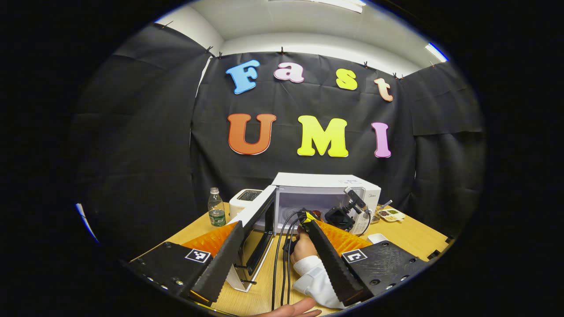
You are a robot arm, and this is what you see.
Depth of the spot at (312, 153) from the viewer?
32.9 in
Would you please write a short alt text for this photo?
A fisheye view past two gripper fingers shows a cluttered wooden table in front of a black curtain with colourful letters.
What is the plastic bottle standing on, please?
The wooden table.
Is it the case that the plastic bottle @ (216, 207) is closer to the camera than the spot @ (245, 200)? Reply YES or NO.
YES
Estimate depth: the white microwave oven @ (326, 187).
16.6 in
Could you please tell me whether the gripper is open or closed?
It is open.
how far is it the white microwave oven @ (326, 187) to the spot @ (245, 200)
11.3 in
